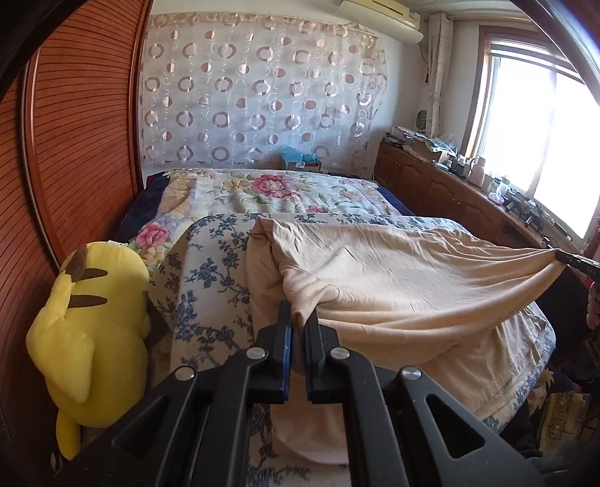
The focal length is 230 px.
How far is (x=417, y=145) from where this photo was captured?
5.493 feet

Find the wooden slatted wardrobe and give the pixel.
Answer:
[83,124]

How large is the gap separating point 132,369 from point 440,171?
6.538ft

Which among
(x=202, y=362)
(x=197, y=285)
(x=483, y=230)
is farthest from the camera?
(x=483, y=230)

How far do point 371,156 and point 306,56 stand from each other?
3.986 feet

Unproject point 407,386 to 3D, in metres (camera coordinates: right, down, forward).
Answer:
(0.033, 0.042, 0.055)

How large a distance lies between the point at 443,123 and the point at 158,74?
2624mm

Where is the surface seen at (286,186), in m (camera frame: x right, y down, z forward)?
(-0.062, -0.335, 1.214)

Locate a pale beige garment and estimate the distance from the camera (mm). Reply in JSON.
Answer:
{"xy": [405, 277], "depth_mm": 293}

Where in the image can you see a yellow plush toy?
[90, 330]

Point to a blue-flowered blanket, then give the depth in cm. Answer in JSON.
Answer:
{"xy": [210, 270], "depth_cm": 28.4}

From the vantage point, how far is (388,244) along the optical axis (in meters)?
0.377

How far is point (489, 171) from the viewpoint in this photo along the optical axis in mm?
1273

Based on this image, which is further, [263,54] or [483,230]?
[263,54]

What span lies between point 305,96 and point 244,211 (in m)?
1.432

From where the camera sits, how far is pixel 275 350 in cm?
7.9

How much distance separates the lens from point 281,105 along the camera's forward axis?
1719 millimetres

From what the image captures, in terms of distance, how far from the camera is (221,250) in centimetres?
31.9

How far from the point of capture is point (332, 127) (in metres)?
1.926

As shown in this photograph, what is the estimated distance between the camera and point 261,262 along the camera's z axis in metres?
0.293

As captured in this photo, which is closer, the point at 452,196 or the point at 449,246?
the point at 449,246
